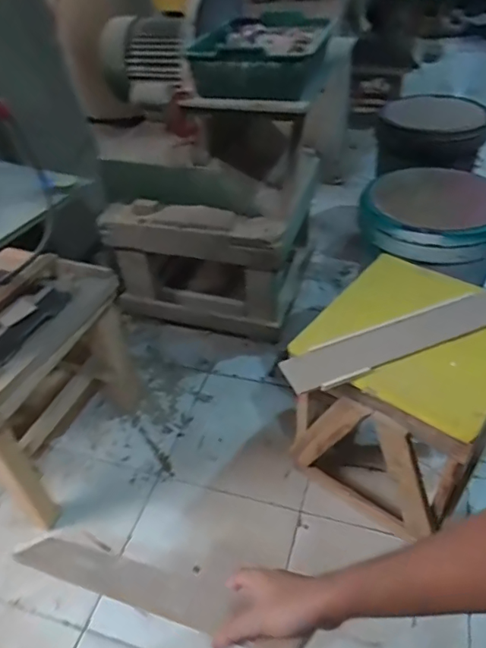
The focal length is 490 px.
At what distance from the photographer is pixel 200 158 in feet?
3.56

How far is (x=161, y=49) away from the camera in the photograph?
104.3 centimetres

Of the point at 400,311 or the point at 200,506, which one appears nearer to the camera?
the point at 400,311

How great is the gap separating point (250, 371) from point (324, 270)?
48.0cm

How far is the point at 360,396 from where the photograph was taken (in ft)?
2.39

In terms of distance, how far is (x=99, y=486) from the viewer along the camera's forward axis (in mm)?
1028

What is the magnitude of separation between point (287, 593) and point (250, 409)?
2.218 feet

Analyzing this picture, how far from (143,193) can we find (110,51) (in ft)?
1.00

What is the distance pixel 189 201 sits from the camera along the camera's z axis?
1171mm

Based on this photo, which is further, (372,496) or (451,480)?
(372,496)

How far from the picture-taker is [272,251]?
1.08 metres

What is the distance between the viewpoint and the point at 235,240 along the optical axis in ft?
3.58

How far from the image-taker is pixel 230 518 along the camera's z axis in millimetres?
958

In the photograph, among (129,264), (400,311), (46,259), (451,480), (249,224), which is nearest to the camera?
(451,480)

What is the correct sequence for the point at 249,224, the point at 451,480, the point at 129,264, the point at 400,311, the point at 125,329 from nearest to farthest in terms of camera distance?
the point at 451,480 < the point at 400,311 < the point at 249,224 < the point at 129,264 < the point at 125,329

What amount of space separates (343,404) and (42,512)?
1.922 feet

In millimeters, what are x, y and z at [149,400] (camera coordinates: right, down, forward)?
(-223, 183, 1183)

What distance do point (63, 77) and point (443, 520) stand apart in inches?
63.10

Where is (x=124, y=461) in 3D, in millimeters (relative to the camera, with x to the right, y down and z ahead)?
(-256, 299, 1065)

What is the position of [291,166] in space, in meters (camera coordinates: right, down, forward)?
(0.106, -0.342, 1.080)

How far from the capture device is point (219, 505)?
3.213ft

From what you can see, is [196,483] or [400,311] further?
[196,483]

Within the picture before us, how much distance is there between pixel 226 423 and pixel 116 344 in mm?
306
